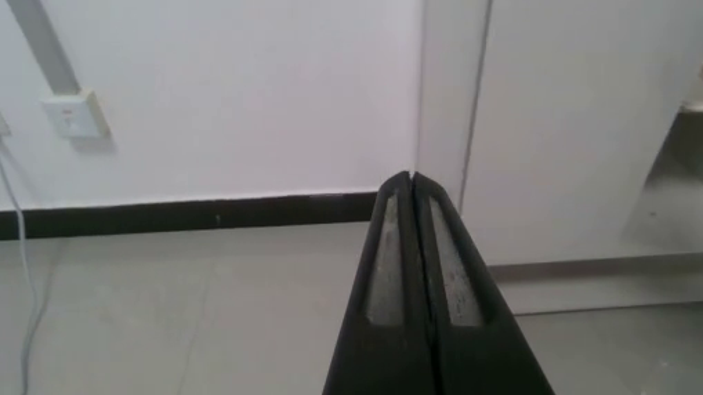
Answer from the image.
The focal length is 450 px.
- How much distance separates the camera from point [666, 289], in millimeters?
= 699
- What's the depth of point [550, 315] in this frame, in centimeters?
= 68.6
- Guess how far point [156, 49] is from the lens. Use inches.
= 25.4
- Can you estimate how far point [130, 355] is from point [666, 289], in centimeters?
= 85.3
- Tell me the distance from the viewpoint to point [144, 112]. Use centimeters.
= 70.0
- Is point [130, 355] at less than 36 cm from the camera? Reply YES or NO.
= NO.
